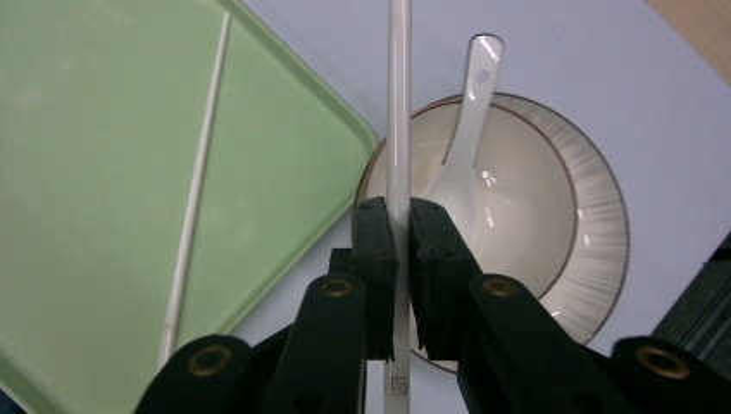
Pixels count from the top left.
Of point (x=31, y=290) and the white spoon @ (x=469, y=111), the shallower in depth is the white spoon @ (x=469, y=111).
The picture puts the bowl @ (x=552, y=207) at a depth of 21 cm.
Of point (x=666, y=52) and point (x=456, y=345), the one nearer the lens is point (x=456, y=345).
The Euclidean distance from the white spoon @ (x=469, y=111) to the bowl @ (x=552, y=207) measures 7 cm.
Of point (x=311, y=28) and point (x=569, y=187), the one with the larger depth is point (x=311, y=28).
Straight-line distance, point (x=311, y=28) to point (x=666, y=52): 28 cm.
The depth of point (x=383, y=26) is 28 cm.
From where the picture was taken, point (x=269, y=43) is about 26 cm away.
